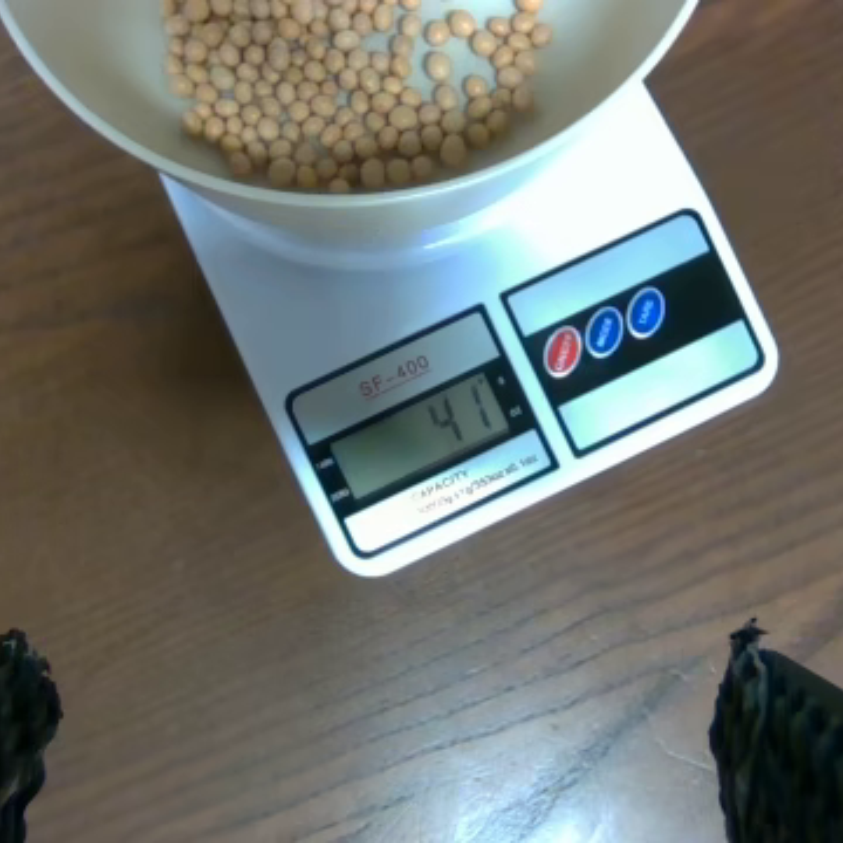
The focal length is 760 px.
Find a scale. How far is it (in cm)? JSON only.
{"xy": [481, 361], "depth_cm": 23.2}
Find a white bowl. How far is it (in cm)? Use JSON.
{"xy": [90, 43], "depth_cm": 19.5}
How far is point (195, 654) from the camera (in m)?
0.24
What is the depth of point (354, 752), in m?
0.24
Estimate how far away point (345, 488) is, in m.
0.23
